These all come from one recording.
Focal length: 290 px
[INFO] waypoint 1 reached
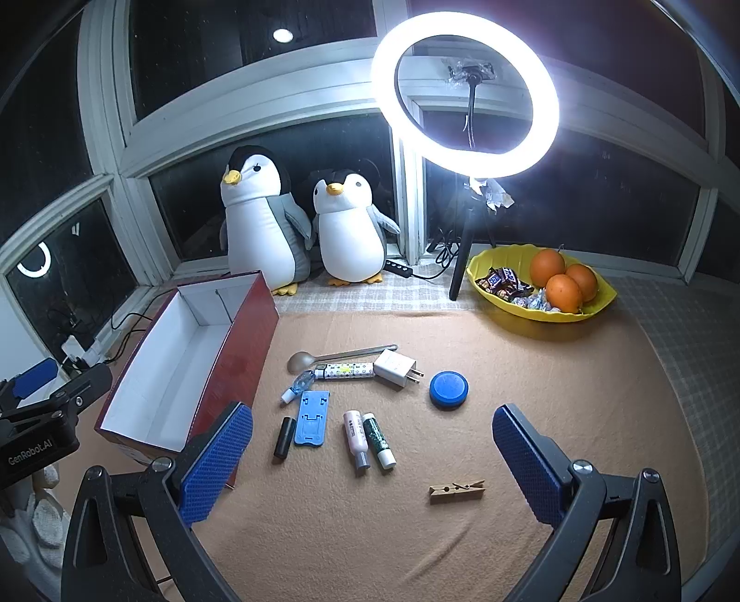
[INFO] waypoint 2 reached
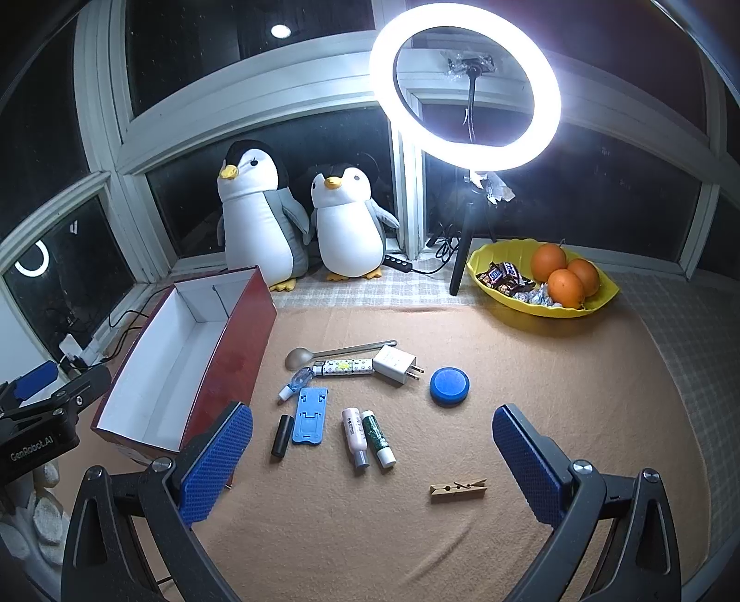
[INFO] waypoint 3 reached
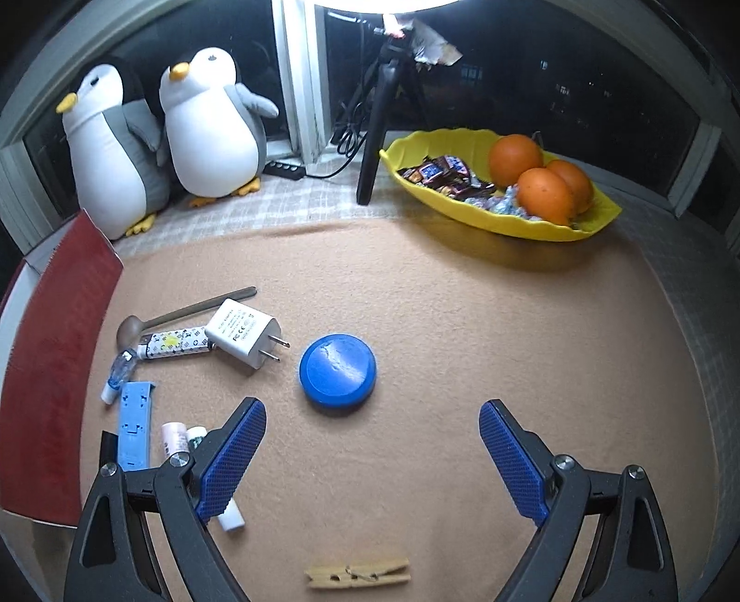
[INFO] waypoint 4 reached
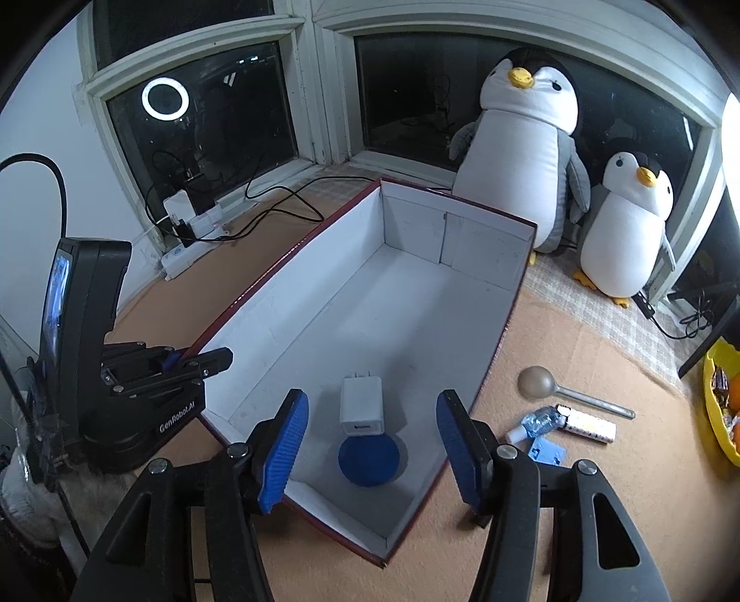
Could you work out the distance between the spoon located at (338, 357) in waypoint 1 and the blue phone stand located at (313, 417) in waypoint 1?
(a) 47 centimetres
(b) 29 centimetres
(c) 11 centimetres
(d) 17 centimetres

c

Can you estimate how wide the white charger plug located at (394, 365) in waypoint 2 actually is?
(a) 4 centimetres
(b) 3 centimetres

a

